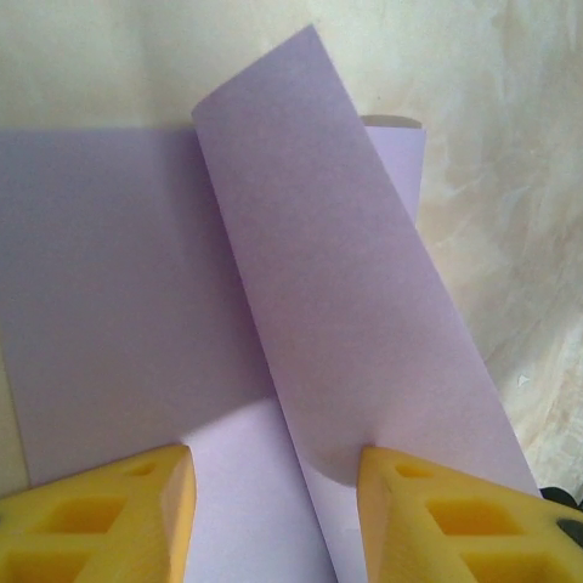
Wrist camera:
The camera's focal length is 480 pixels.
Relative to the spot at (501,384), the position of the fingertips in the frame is lower.
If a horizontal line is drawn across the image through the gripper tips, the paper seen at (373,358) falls above it.
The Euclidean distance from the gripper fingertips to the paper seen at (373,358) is 0.03 m.
